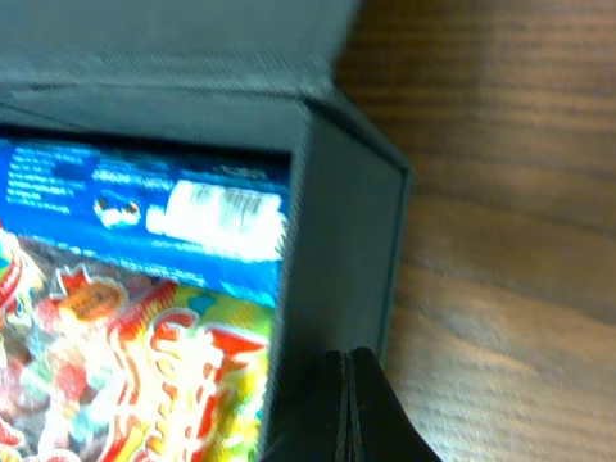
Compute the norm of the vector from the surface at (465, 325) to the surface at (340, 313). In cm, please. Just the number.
6.2
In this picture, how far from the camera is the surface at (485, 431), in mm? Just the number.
134
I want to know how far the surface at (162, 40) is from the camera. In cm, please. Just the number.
8.6
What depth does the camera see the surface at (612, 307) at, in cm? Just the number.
11.9
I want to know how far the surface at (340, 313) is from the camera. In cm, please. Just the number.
9.7
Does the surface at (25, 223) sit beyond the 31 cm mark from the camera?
No.
